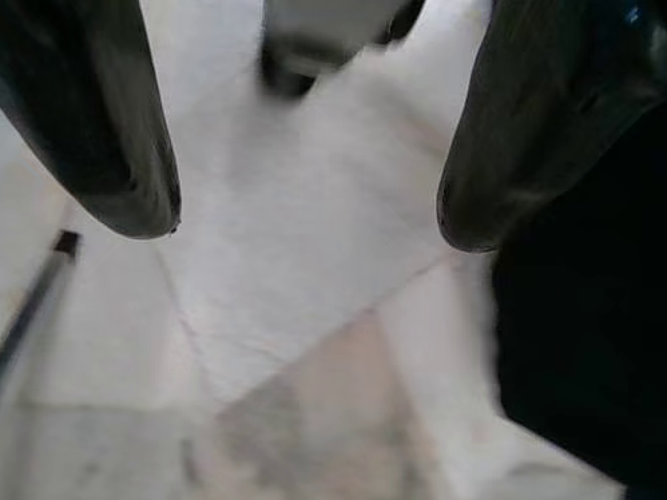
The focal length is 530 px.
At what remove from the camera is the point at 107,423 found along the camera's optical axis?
63.1 cm

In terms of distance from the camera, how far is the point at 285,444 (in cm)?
67.3

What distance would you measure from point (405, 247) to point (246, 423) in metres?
0.296

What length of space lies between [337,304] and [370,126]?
0.219 meters

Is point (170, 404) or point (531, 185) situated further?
point (170, 404)

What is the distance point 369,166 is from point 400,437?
354 millimetres

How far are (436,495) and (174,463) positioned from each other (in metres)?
0.359

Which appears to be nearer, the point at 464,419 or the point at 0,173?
the point at 0,173

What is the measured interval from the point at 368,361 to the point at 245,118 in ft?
1.094

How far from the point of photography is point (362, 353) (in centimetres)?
68.0

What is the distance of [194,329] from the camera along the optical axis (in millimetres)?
640

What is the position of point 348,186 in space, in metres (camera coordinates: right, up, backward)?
(0.017, 0.076, -0.655)

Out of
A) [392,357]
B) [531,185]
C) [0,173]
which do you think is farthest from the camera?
[392,357]

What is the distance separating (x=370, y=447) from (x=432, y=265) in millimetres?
250

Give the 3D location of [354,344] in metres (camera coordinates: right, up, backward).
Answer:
(0.026, -0.119, -0.676)

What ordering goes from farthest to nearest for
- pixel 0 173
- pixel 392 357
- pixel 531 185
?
pixel 392 357 → pixel 0 173 → pixel 531 185

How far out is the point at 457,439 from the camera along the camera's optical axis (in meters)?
0.727

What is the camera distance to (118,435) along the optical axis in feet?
2.082

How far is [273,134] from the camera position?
633 millimetres

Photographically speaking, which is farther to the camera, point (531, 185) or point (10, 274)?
point (10, 274)

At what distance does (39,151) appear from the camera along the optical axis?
71mm

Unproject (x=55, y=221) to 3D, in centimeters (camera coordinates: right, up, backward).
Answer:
(-31.9, 3.3, -59.9)

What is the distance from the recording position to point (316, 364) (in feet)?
2.198
